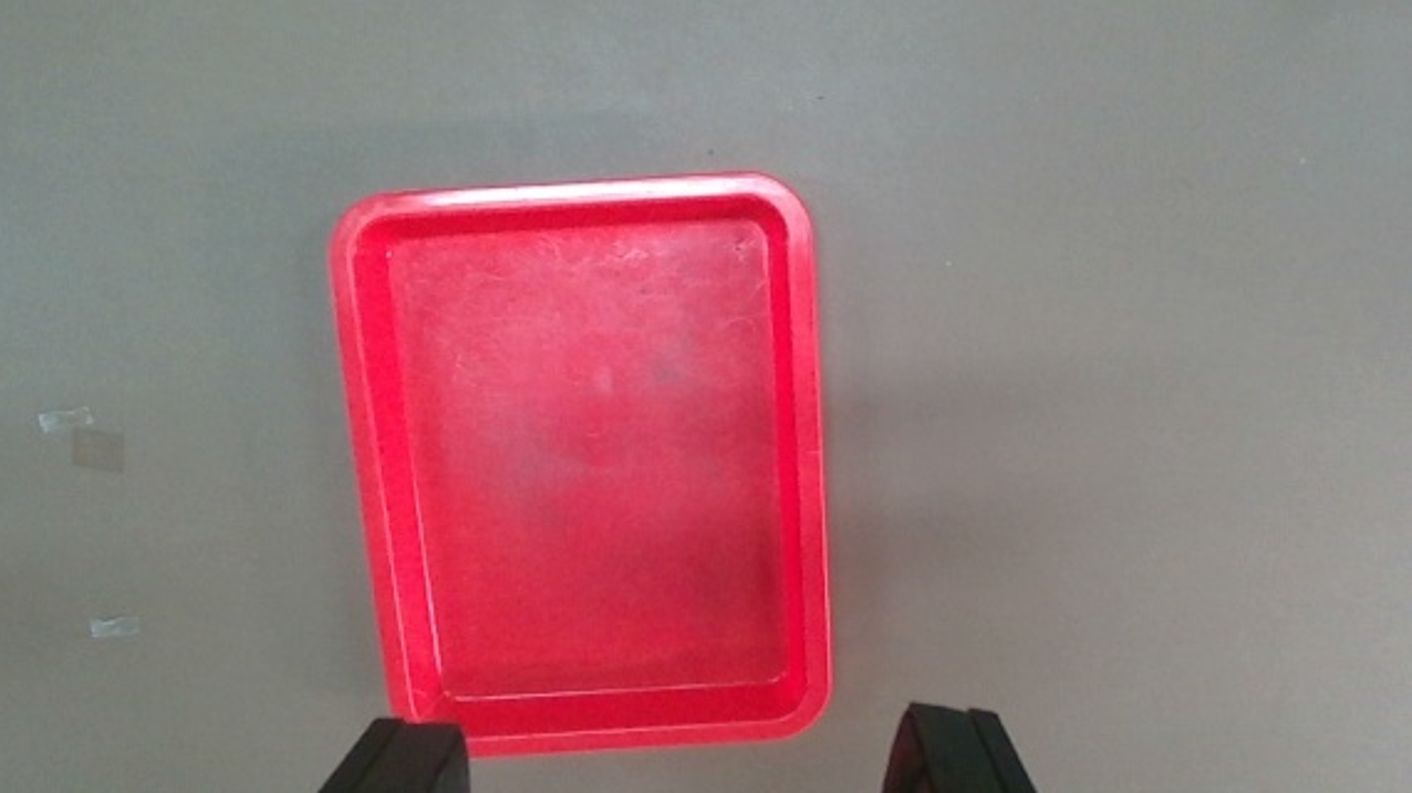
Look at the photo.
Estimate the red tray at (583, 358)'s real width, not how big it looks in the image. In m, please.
approximately 0.263m
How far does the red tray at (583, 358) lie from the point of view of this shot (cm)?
approximately 56.3cm
